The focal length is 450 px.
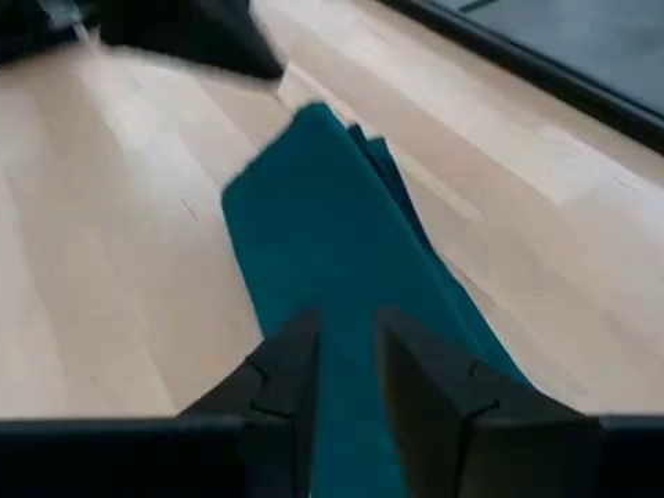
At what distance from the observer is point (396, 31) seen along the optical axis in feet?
1.597

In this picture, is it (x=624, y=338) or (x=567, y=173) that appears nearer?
(x=624, y=338)

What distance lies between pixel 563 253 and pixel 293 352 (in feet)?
0.891

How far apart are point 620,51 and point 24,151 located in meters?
2.259

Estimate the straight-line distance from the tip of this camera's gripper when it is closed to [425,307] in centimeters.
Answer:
17.0

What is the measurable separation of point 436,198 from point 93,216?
0.257m

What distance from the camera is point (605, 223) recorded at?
0.313m

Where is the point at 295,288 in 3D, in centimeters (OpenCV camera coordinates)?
(-2.3, 2.5, 28.2)

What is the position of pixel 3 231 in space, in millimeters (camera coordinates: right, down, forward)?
(-248, -13, 326)

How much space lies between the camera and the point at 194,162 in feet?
1.201

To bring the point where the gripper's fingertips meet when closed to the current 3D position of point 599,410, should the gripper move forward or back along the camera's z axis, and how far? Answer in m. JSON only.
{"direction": "forward", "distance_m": 0.126}

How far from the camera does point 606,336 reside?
0.857 ft

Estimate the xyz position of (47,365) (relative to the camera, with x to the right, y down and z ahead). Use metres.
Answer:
(-0.169, 0.069, 0.258)

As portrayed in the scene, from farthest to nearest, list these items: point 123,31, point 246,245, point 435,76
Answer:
1. point 435,76
2. point 246,245
3. point 123,31

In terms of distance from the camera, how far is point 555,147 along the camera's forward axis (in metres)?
0.364

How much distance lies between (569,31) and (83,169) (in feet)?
7.519

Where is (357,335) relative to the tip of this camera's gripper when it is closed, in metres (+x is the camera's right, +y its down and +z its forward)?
(0.009, 0.031, 0.150)

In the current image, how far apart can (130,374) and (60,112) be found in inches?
11.73

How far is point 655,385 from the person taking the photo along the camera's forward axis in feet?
0.799

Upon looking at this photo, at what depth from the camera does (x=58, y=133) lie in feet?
1.302

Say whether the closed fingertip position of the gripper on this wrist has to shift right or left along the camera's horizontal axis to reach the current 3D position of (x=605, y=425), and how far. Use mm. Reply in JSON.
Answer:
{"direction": "right", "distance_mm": 18}

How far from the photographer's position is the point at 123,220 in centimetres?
32.8

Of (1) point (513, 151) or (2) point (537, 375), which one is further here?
(1) point (513, 151)

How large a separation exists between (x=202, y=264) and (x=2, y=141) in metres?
0.256

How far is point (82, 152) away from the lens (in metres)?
0.379

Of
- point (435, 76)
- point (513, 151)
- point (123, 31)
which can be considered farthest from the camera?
point (435, 76)

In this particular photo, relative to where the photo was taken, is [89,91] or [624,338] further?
[89,91]
